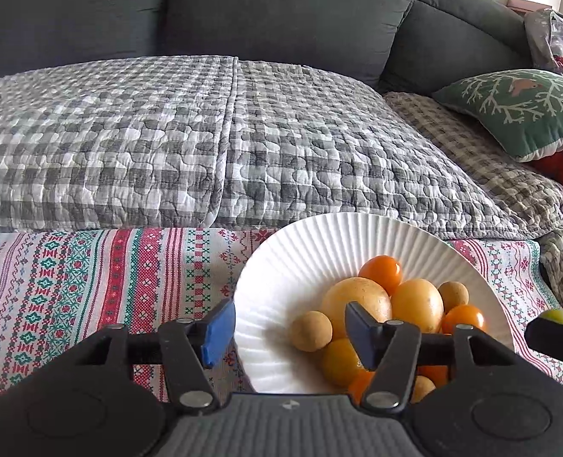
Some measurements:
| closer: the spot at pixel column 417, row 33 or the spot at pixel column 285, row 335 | The spot at pixel column 285, row 335 |
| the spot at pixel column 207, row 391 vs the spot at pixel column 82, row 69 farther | The spot at pixel column 82, row 69 |
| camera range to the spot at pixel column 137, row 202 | 259 mm |
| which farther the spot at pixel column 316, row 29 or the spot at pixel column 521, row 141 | The spot at pixel column 316, row 29 |
